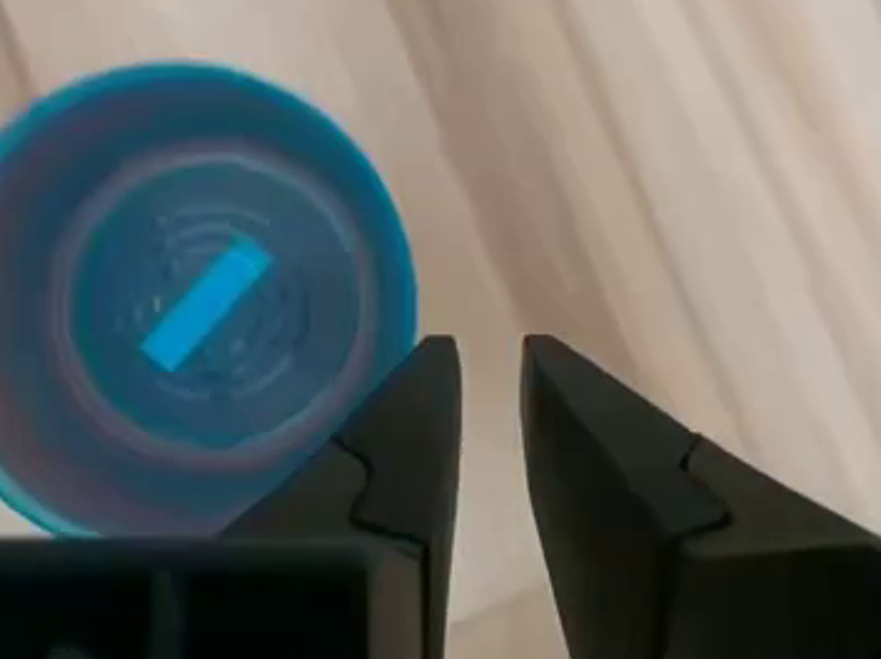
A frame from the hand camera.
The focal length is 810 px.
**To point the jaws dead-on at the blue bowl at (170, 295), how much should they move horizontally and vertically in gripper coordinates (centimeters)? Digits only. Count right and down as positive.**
[-8.5, 4.7]

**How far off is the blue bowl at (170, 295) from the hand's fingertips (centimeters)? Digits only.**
15.5

